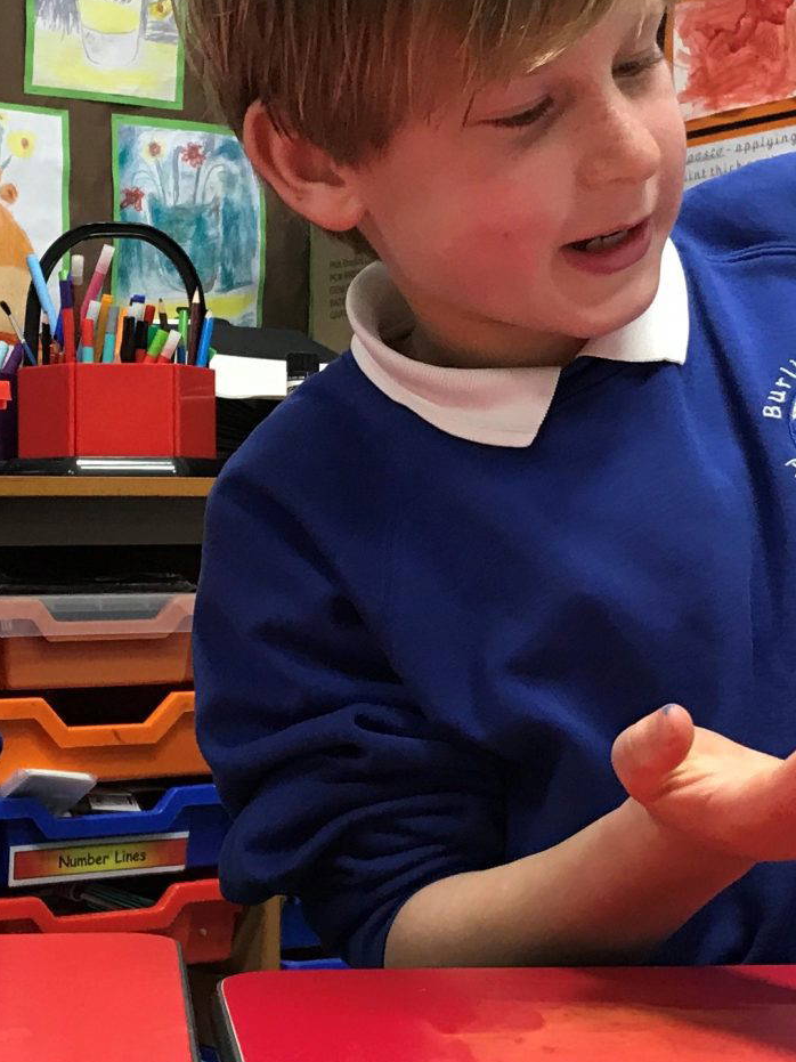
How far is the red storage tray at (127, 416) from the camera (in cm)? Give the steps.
Edge pixels: (18, 409), (216, 409)
True size ≈ 19.3 cm
Size in pixels = 216 - 18 = 198 px
Focal length ≈ 1880 px
Distance from the camera = focal length · true size / size in pixels = 1880 · 19.3 / 198 = 183.3 cm
